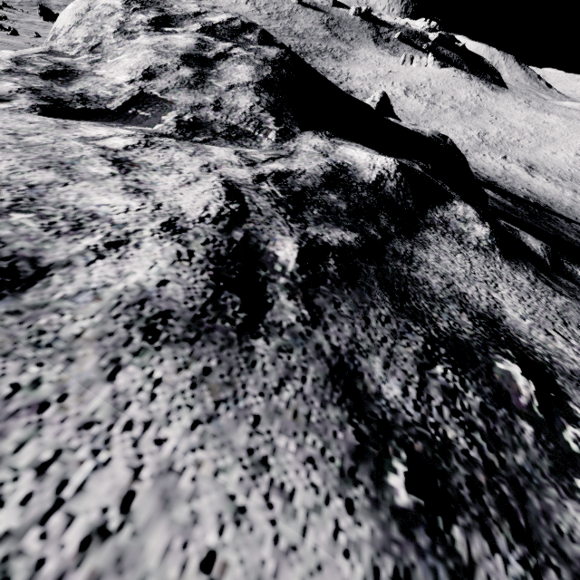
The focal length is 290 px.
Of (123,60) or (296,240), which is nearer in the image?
(296,240)

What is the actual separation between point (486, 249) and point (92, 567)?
3.28 meters

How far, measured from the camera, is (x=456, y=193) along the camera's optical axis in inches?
157

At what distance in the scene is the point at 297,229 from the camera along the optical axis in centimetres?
180

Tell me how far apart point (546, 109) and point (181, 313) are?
77.6 metres

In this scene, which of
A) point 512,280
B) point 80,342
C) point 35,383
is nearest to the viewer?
point 35,383

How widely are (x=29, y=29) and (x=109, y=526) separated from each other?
42454mm

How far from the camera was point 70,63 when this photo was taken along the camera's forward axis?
12.1ft

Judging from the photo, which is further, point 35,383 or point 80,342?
point 80,342

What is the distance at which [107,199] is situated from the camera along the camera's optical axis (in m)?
1.53

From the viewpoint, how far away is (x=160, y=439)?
0.79 metres

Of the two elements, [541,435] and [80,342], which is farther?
[541,435]

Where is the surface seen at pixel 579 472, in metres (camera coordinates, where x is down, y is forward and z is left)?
(0.72, 1.15, -1.15)

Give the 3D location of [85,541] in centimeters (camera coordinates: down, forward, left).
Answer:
(53, 61, 43)

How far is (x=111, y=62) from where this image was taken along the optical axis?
11.9 ft

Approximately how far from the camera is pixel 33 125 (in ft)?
7.08

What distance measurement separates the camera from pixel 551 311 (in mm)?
2180

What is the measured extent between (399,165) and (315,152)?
918 millimetres

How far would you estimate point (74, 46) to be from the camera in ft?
13.4

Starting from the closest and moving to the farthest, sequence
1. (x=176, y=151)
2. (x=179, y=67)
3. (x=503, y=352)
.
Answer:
(x=503, y=352), (x=176, y=151), (x=179, y=67)

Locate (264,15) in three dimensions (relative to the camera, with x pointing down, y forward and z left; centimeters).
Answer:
(-7285, 7706, 686)

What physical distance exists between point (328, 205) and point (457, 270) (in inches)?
43.8

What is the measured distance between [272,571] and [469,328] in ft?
5.10
